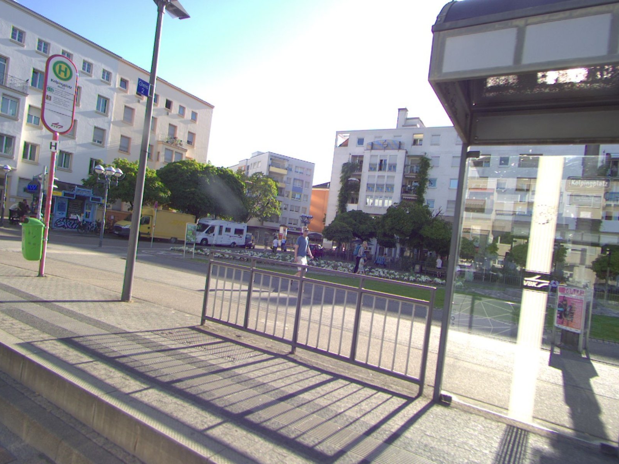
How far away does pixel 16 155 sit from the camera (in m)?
33.5

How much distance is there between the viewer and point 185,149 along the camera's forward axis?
49.9 m

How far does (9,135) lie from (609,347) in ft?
137

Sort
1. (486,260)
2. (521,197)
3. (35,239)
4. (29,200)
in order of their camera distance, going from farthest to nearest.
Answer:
(486,260) > (521,197) > (29,200) > (35,239)

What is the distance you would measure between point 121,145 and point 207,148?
12517mm

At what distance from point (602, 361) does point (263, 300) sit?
6874 millimetres

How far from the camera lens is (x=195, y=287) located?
920 centimetres

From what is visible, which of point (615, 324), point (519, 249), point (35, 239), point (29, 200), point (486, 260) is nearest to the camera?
point (35, 239)

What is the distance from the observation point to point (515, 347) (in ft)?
24.2

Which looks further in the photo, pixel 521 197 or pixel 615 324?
pixel 521 197

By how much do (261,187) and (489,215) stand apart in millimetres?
38167

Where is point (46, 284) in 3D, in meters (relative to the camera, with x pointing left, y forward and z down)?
(4.31, 6.20, 0.83)

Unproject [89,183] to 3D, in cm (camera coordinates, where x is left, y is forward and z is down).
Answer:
(1908, 3303, -406)

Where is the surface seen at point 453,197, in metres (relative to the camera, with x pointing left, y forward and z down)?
(-18.78, 50.19, -4.30)

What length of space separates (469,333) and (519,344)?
98cm

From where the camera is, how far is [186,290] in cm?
834

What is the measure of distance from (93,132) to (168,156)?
30.0 feet

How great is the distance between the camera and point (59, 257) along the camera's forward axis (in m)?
12.5

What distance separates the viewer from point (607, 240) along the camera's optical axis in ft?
138

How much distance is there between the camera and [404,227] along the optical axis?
29.8 meters

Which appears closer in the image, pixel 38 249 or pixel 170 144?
pixel 38 249

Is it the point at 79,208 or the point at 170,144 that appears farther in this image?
the point at 170,144

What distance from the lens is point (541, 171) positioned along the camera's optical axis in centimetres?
310
